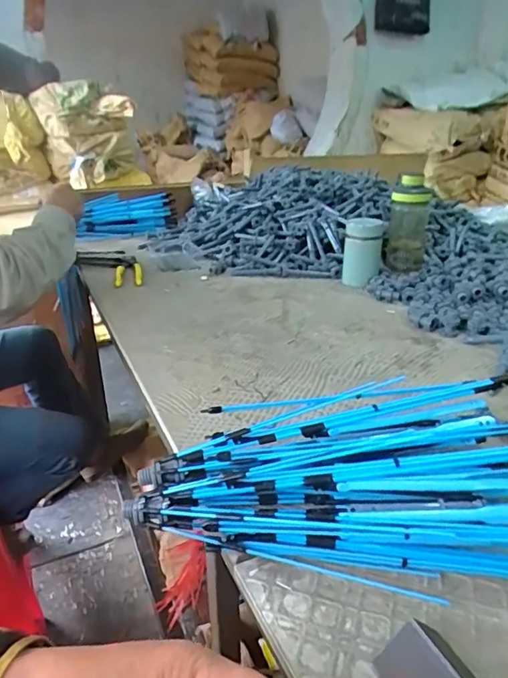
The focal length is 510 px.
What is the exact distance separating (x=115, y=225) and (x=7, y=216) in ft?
3.948

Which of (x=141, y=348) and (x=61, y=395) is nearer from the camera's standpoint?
(x=141, y=348)

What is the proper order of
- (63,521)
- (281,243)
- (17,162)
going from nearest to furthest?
1. (281,243)
2. (63,521)
3. (17,162)

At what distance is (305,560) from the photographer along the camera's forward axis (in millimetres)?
362

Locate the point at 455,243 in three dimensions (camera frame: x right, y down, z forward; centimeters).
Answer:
(38.4, -18.1, 97.0)

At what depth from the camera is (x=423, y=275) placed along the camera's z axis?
89.0 centimetres

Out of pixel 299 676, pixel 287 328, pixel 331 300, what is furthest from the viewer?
pixel 331 300

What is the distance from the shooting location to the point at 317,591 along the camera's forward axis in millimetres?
347

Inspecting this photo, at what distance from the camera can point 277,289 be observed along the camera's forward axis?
899 millimetres

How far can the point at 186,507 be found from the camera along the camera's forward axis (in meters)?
0.375

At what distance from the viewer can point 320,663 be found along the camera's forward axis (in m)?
0.301

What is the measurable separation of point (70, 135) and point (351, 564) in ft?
6.920

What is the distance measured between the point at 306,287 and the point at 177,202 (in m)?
0.572

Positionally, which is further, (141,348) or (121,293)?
(121,293)

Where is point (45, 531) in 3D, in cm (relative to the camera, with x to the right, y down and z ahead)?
(-56.5, 52.1, 138.2)

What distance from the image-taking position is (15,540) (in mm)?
1120

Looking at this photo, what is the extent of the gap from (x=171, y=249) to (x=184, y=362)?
0.542 meters

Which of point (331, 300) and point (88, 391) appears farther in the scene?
point (88, 391)

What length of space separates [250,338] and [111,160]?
1641 mm

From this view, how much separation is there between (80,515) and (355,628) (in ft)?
4.325

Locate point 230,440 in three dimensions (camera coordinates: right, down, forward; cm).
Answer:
(-2.0, 8.3, 41.9)

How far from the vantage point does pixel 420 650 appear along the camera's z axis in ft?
0.940

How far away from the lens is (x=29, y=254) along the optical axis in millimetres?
756
